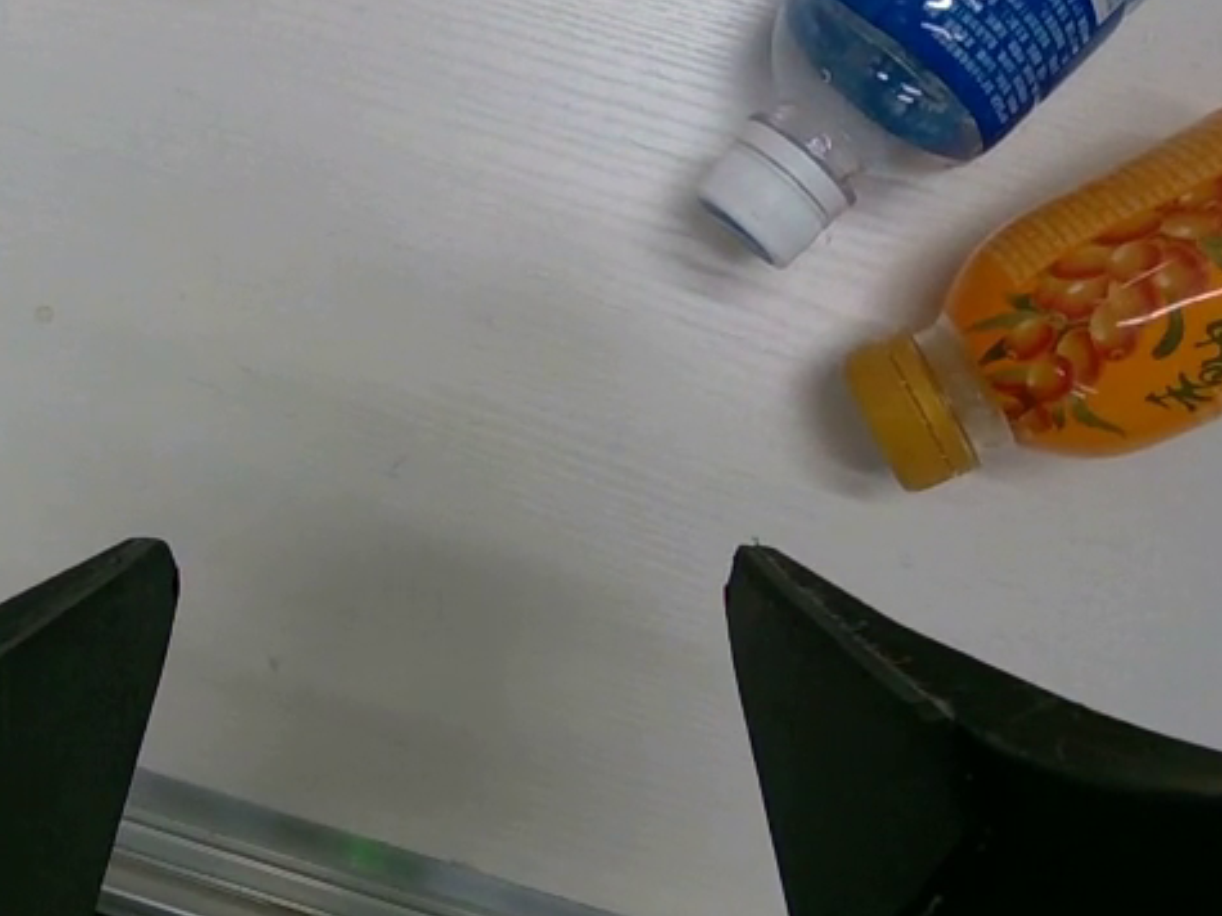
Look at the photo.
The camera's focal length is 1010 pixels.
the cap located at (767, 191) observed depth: 227 millimeters
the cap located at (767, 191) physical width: 28 millimeters
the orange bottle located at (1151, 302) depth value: 209 millimeters
